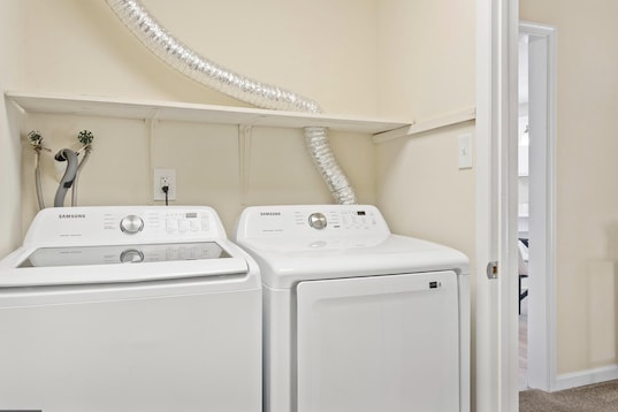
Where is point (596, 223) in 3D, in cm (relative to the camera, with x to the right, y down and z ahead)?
(169, 10, 275)

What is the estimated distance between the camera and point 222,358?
129 centimetres

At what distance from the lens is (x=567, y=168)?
2.66m

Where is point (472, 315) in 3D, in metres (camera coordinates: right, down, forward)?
(0.55, 0.37, 1.60)

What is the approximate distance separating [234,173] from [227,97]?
327 millimetres

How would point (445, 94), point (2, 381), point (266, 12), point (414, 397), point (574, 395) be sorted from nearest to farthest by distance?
point (2, 381), point (414, 397), point (445, 94), point (266, 12), point (574, 395)

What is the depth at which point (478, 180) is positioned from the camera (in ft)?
5.03

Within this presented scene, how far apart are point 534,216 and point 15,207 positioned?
2504 millimetres

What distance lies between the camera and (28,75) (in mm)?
1841

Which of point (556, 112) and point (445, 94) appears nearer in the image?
point (445, 94)

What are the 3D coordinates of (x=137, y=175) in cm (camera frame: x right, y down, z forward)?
(-70, -13, 198)

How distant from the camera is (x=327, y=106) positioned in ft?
7.43

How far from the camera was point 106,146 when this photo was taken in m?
1.95

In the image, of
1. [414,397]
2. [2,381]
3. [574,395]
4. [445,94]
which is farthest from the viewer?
[574,395]

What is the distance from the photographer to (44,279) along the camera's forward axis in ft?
3.90

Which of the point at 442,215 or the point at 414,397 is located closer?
the point at 414,397

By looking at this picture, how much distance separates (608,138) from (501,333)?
74.2 inches

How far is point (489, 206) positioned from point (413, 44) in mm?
835

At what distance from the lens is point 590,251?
8.96 ft

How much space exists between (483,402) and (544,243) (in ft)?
4.55

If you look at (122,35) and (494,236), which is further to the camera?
(122,35)

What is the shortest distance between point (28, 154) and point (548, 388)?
279 centimetres

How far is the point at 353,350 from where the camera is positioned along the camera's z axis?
1386mm
